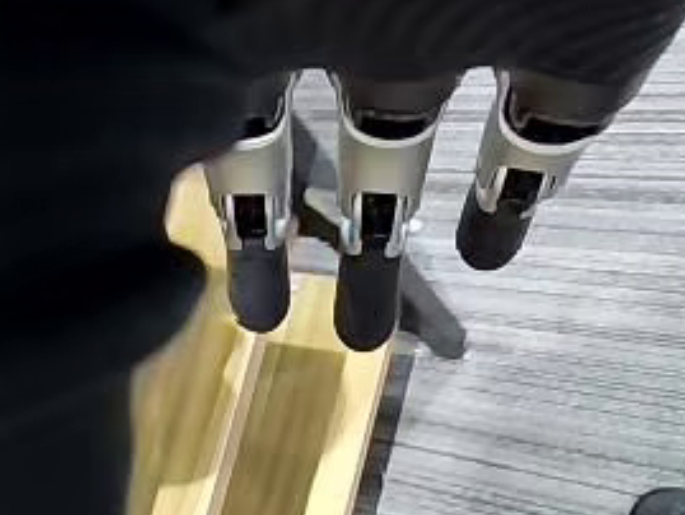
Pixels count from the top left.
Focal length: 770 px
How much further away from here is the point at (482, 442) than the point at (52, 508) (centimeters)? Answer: roughly 52.2 centimetres
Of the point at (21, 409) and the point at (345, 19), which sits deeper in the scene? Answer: the point at (345, 19)
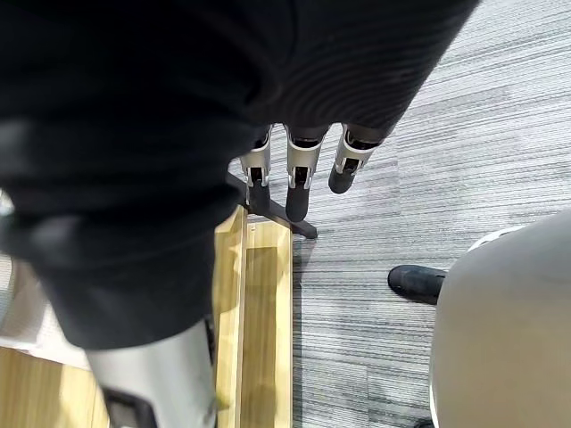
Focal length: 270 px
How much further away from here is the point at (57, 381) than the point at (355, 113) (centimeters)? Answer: roughly 16.9 centimetres
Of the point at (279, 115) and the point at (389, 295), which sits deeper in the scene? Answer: the point at (389, 295)
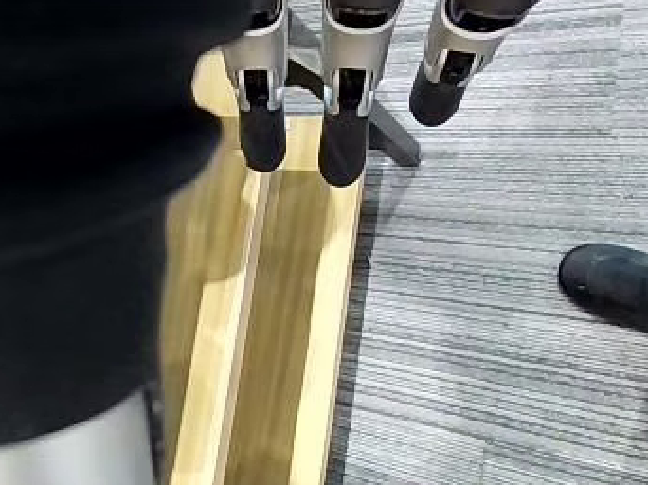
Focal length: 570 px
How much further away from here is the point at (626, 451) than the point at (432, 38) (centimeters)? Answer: roughly 37.0 centimetres
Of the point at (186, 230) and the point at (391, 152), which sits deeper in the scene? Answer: the point at (391, 152)
